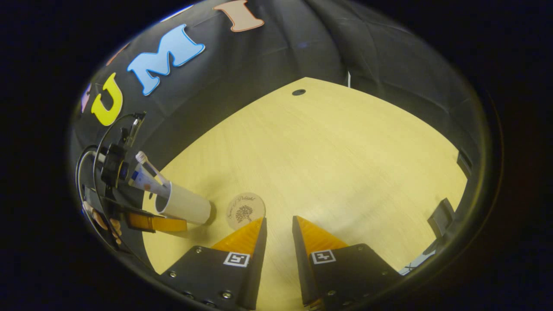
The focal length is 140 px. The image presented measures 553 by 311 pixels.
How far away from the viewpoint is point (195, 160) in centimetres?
47.7

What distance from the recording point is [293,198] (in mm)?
242

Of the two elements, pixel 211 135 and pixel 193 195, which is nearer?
pixel 193 195

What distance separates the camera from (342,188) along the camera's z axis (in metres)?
0.216

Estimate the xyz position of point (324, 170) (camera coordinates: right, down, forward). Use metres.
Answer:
(0.091, 0.025, 0.252)

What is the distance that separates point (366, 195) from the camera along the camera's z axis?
0.190 meters

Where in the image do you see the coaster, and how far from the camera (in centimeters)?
(245, 210), 25.5 centimeters

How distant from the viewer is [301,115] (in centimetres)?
38.8

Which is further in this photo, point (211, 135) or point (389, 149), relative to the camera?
point (211, 135)

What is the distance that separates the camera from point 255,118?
18.94 inches

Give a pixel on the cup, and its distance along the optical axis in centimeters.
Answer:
(185,205), 19.9 centimeters

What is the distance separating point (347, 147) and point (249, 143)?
0.870 feet

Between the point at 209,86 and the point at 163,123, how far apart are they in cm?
28.7

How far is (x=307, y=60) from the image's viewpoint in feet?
1.646

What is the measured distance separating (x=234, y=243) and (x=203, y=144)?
539mm

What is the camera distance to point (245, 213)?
0.824ft

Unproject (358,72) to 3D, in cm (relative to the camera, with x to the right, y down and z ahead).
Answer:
(36.3, -43.8, 42.1)

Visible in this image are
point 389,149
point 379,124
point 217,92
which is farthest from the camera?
point 217,92

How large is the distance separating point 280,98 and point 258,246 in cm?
55.7
